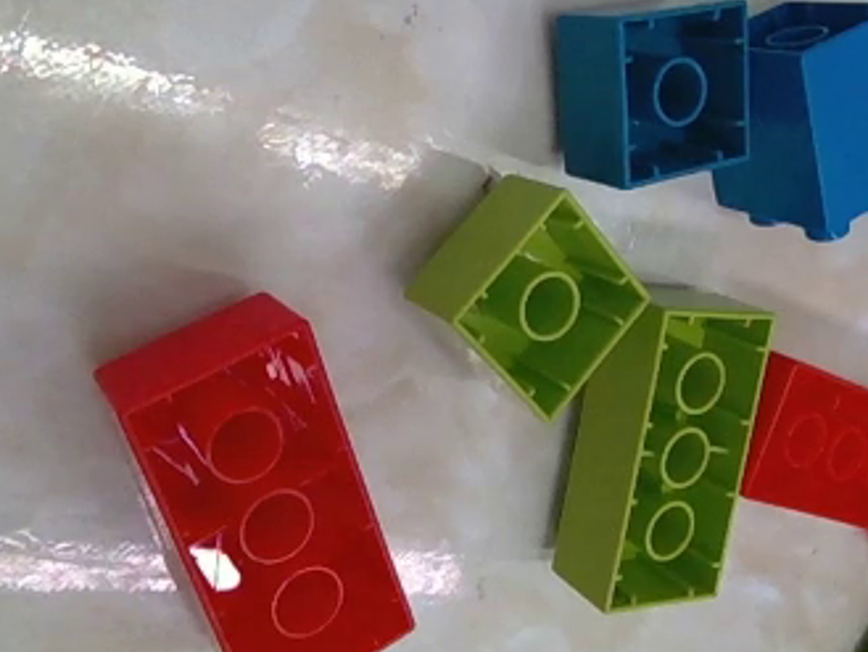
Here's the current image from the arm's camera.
**Question:** Would cropping away the left half of the photo leave the lime green studded brick located at (671,399) in it?
**Answer:** yes

**Question:** Looking at this photo directly, which side of the picture is the blue brick located at (655,83) on, left or right?
**Answer:** right

